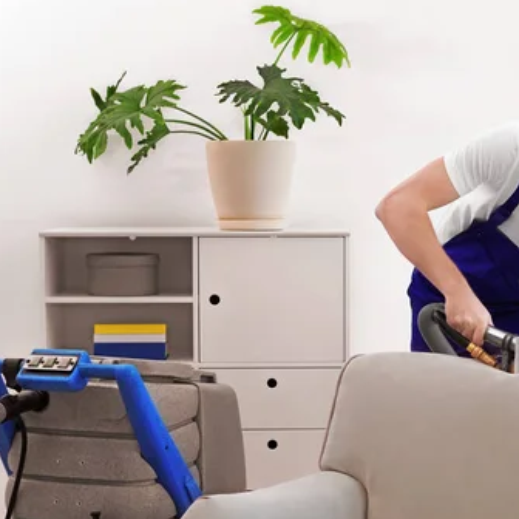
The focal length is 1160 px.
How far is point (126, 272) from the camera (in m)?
3.814
